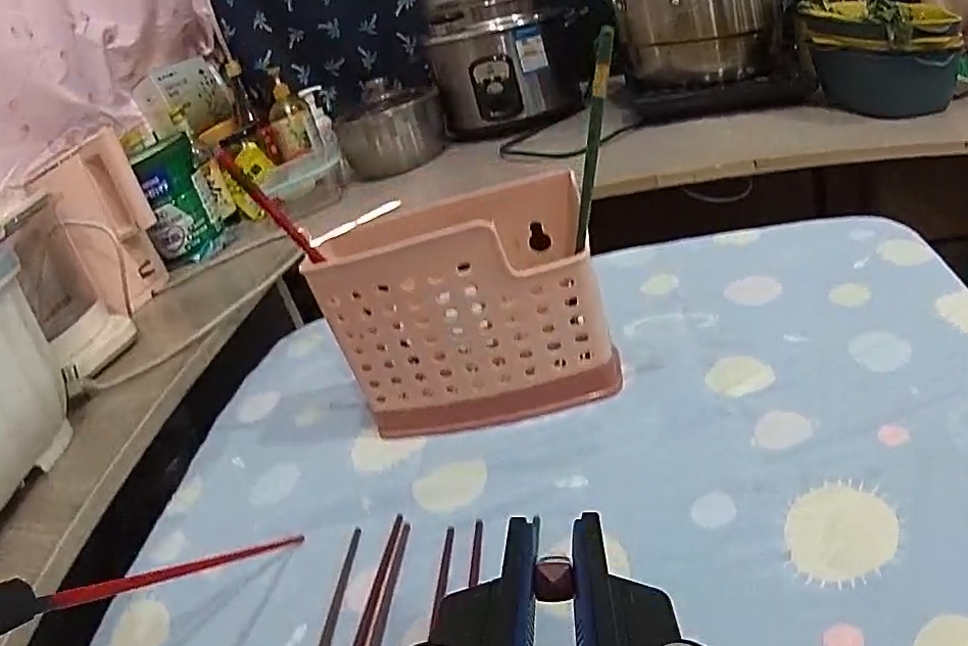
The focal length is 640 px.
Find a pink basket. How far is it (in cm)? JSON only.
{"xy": [464, 311], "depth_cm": 40.0}
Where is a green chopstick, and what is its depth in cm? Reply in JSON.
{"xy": [594, 131], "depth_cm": 33.9}
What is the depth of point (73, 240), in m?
0.604
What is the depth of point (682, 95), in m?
0.827
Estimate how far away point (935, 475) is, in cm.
30.4
